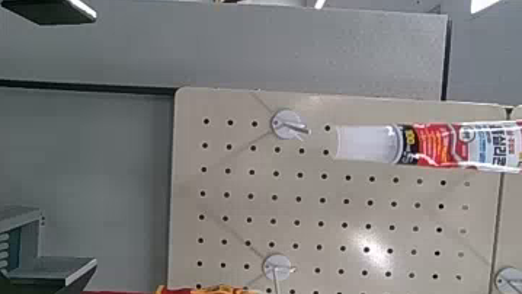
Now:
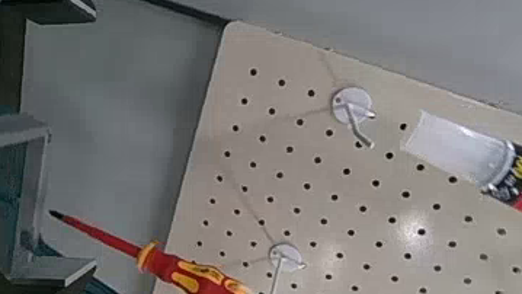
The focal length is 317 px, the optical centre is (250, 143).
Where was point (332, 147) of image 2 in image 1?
[283, 160]
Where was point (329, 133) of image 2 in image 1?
[277, 149]
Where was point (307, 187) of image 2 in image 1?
[275, 198]
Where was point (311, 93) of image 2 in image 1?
[255, 124]
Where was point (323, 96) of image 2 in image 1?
[264, 123]
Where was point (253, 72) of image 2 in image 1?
[206, 121]
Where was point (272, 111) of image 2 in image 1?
[229, 146]
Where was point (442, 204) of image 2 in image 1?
[375, 176]
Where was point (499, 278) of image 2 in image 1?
[434, 218]
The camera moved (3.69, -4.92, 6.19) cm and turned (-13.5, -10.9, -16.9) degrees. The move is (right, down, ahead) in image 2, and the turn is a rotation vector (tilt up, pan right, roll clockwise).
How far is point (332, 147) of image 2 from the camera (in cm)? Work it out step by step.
Match in image 1: (283, 160)
Lens distortion: small
With the camera's turn undone = (283, 160) rotated by (13.5, 10.9, 16.9) degrees = (351, 103)
Disparity in y = 103 - 147 = -44 px
Pixels from centre = 103 - 143 = -40 px
Depth = (focal length × move down - pixels from centre × move ahead) / disparity = (317 × (-4.92) - (-40) × 6.19) / (-44) = (-1559.64 - (-247.6)) / (-44) = -1312.04 / (-44) = 29.8 cm
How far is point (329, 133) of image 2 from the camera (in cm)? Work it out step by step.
Match in image 1: (277, 149)
Lens distortion: small
With the camera's turn undone = (277, 149) rotated by (13.5, 10.9, 16.9) degrees = (348, 90)
Disparity in y = 90 - 133 = -43 px
Pixels from centre = 90 - 143 = -53 px
Depth = (focal length × move down - pixels from centre × move ahead) / disparity = (317 × (-4.92) - (-53) × 6.19) / (-43) = (-1559.64 - (-328.07)) / (-43) = -1231.57 / (-43) = 28.6 cm
